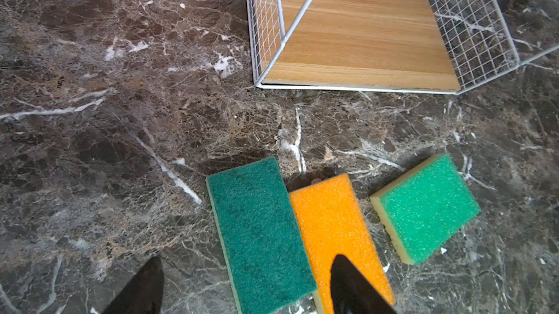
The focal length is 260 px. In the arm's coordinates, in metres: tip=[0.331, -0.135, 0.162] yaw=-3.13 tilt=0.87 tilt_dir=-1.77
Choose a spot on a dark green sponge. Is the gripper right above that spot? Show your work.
Dark green sponge: pixel (258, 237)
Going straight down, the gripper lands at: (200, 247)
Offset right in the picture ≈ 0.048 m
Offset up in the picture ≈ 0.007 m
Picture right, in the arm's axes = (cos(yaw), sin(yaw)) = (cos(-3.13), sin(-3.13)) = (-1.000, -0.012)
Picture up, in the arm's axes = (-sin(yaw), cos(yaw)) = (0.012, -1.000)
Move = offset right · picture right + offset up · picture up = 0.048 · (-1.000, -0.012) + 0.007 · (0.012, -1.000) = (-0.048, -0.008) m
Target = tip + move = (0.331, -0.135) + (-0.048, -0.008) = (0.283, -0.143) m
Length of the move = √((-0.048)² + (-0.008)²) = 0.049 m
Lined up (within 0.02 m)? 0.049 ≥ 0.02, so no
